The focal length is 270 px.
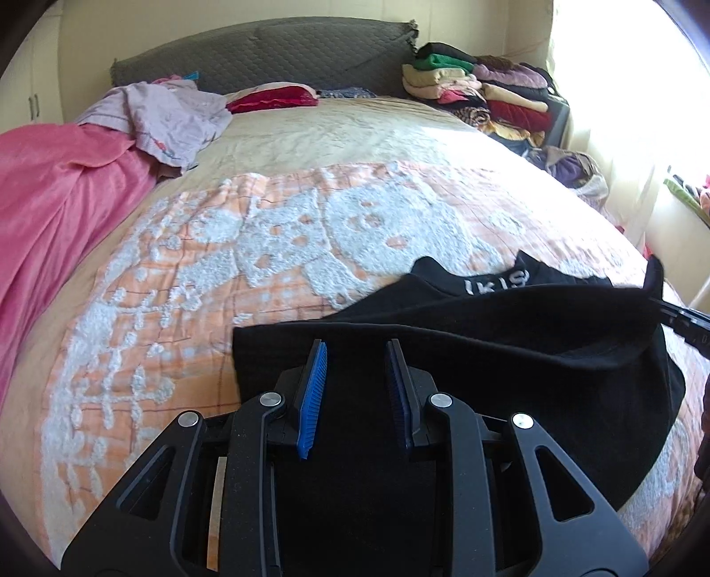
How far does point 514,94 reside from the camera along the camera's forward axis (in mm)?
1147

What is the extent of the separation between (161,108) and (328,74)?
1.285m

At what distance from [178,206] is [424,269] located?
0.379 metres

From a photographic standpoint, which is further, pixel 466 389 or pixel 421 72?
pixel 421 72

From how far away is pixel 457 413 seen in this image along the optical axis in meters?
0.066

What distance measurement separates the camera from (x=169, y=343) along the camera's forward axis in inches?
7.43

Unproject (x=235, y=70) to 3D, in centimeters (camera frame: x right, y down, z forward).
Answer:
(-74.9, -133.8, 121.0)

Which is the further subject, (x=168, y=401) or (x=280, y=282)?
(x=280, y=282)

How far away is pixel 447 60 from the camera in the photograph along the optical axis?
1147 millimetres

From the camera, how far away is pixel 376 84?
146.6 centimetres

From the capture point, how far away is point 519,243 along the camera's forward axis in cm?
32.2

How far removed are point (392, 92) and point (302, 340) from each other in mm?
1916

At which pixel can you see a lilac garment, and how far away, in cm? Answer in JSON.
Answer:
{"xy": [163, 116], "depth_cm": 48.6}

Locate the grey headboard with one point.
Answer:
[266,53]

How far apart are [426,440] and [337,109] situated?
1204 millimetres

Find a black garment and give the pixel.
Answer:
(510, 337)

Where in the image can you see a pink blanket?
(48, 213)

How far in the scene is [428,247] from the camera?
0.303 m

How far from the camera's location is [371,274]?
0.263 m

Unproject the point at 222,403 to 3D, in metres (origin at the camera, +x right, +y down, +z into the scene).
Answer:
(-0.091, 0.083, 0.160)

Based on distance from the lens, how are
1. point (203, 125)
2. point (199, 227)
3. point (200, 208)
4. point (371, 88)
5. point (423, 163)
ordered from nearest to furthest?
point (199, 227), point (200, 208), point (423, 163), point (203, 125), point (371, 88)
